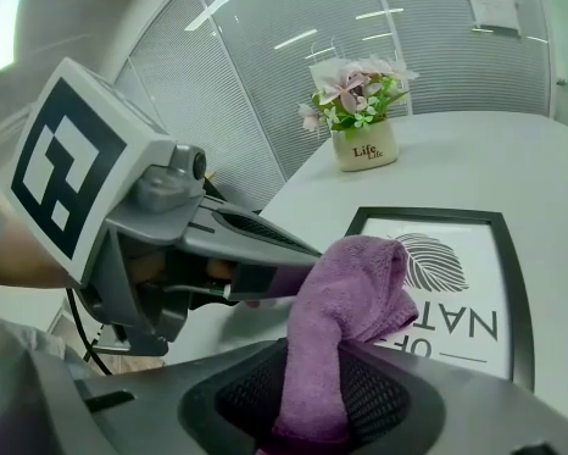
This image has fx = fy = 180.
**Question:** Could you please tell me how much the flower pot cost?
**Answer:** I'm sorry, but the photo can't show how much the flower pot cost.

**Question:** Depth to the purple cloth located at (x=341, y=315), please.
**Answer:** That's 0.092 m.

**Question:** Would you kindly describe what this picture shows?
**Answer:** A gripper holds a purple cloth over a black-framed leaf print on a white table, with a pot of flowers farther back and another gripper with a black-and-white marker to the left.

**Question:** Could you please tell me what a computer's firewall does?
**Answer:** A firewall monitors network traffic and blocks connections that its rules don't allow.

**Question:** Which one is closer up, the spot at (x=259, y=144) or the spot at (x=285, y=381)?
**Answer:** The spot at (x=285, y=381) is in front.

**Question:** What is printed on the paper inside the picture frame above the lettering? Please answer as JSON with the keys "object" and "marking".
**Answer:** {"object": "framed print", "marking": "black leaf drawing"}

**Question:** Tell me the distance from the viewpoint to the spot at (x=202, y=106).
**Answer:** That's 1.563 m.

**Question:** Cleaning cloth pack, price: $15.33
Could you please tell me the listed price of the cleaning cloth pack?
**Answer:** The listed price of the cleaning cloth pack is $15.33.

